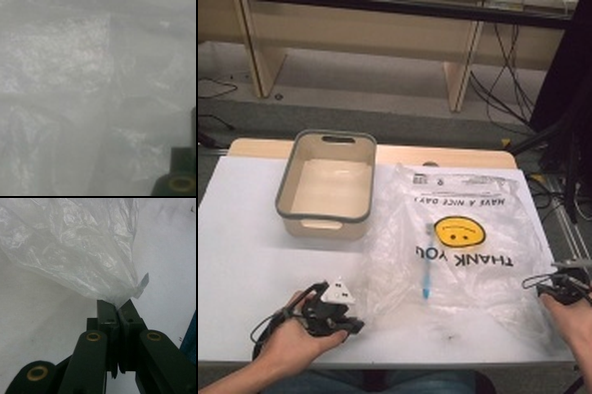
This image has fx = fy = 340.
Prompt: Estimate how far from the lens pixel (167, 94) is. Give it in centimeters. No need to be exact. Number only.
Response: 14

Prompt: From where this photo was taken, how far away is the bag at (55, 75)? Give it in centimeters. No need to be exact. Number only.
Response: 15

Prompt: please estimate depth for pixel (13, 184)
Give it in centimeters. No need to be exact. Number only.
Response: 13

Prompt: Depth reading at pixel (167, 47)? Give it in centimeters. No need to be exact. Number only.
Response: 15

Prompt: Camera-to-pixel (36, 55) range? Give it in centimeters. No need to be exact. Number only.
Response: 16

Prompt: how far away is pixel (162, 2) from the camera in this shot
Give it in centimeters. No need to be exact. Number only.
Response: 16

